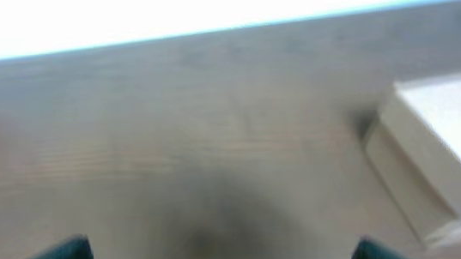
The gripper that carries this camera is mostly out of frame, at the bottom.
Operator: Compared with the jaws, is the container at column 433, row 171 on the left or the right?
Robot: right
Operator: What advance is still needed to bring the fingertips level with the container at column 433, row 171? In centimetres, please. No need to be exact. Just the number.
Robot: 15
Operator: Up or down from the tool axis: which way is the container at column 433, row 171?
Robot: down
